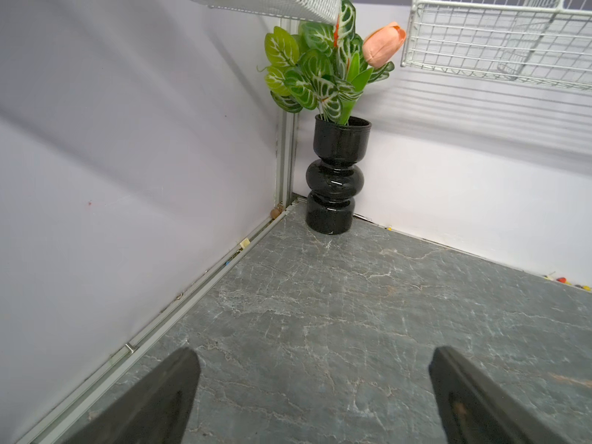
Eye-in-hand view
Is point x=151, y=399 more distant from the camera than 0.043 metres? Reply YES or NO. YES
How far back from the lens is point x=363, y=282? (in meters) 0.360 metres
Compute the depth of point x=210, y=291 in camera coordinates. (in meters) 0.332 metres
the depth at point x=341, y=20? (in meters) 0.310 metres
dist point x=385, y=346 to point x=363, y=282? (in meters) 0.092 metres
